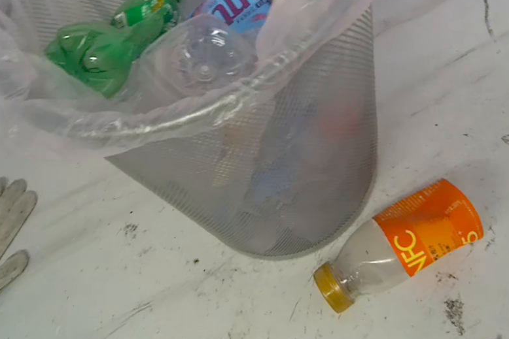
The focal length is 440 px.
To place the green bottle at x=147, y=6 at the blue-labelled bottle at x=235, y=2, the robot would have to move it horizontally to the right in the image.
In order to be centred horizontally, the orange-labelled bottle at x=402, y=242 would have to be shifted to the left.
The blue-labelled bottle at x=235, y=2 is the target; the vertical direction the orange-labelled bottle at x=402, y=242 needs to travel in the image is up.
